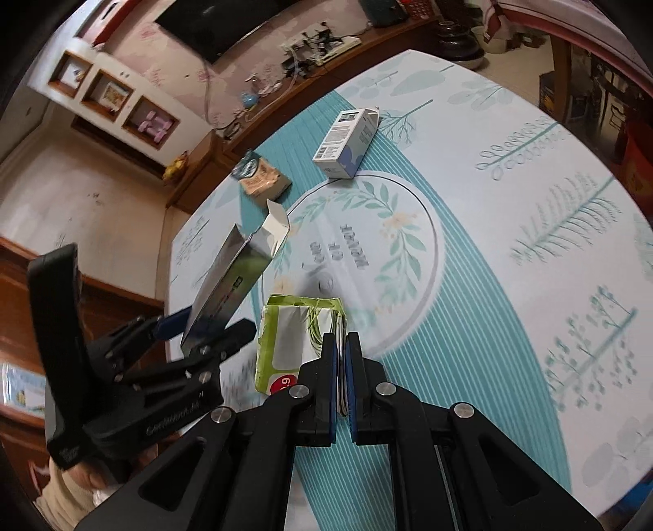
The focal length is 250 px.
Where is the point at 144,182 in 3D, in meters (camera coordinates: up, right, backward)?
(1.243, -2.511, -2.403)

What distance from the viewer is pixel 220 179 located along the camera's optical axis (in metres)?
1.377

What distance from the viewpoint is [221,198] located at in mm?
391

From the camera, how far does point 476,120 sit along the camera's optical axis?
0.616 feet

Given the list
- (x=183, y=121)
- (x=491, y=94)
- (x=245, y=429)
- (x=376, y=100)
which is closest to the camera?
(x=245, y=429)

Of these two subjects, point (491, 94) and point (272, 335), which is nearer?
point (272, 335)

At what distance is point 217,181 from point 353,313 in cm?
154.5

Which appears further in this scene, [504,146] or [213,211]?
[213,211]

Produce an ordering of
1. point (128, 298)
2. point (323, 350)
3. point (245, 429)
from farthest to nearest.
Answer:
point (128, 298) > point (323, 350) > point (245, 429)

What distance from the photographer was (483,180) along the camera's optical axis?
0.557 feet

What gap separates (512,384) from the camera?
0.387 ft

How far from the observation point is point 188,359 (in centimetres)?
11.9

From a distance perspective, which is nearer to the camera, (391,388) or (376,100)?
(391,388)

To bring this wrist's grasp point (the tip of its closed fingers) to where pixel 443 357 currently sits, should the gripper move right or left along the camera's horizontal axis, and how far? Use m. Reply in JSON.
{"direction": "right", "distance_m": 0.068}

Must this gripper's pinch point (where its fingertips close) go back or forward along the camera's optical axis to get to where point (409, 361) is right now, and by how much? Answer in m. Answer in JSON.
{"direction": "forward", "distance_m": 0.030}

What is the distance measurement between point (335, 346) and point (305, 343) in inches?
0.81

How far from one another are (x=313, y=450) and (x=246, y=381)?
0.099 m

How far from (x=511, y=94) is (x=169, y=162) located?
205.5 centimetres

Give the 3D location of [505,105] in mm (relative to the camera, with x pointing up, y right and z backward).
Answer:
(183, 179, -173)

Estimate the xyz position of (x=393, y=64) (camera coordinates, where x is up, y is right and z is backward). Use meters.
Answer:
(0.346, 0.093, -0.291)

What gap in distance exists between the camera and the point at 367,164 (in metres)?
0.238

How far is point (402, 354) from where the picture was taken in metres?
0.164

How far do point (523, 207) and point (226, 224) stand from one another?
36.5cm

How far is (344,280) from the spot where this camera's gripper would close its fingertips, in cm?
8.5

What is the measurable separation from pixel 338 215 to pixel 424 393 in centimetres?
17.0

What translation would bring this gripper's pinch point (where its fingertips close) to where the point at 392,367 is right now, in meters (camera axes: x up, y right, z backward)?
(-0.026, 0.038, -0.035)

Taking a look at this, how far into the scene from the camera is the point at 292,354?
0.383ft
